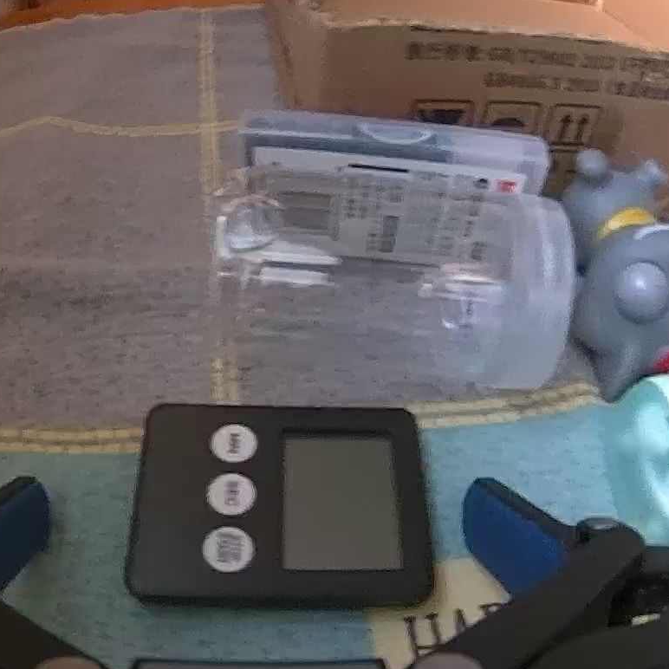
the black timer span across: 6.8 centimetres
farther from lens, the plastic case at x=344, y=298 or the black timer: the plastic case
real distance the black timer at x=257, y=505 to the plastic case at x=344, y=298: 6.4 centimetres
